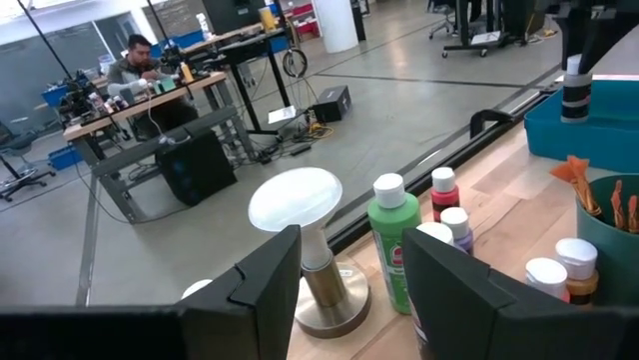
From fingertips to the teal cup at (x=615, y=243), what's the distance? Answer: Roughly 252 millimetres.
